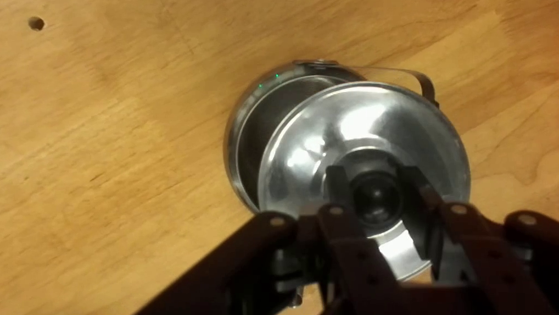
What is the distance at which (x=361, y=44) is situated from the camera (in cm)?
29.7

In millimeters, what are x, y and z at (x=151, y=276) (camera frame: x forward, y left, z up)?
(329, 101, -94)

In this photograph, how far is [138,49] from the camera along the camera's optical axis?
0.289m

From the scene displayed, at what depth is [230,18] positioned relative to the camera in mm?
288

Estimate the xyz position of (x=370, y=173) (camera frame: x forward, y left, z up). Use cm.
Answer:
(16.4, -3.8, -0.7)

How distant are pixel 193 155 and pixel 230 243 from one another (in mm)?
207

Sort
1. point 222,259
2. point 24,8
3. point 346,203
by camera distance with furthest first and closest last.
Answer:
point 24,8
point 346,203
point 222,259

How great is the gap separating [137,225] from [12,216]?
0.284 ft

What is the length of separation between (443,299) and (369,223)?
2.94 inches

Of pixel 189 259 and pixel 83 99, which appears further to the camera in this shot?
pixel 189 259

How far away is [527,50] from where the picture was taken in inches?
12.04

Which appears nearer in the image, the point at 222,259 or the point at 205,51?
the point at 222,259

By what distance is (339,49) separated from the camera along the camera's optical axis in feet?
0.975

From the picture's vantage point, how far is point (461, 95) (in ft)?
1.020

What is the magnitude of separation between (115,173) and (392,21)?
23.5 centimetres

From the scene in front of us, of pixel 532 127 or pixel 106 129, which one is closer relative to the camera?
pixel 106 129

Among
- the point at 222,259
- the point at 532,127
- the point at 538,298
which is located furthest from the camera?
the point at 532,127

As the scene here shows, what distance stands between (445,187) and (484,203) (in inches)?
7.41

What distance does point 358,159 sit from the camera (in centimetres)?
16.9

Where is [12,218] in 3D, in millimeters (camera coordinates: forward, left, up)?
(311, 195, -45)

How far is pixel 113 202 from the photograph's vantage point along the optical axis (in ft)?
1.027

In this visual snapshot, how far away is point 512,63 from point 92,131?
1.062ft

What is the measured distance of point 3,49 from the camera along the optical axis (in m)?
0.284
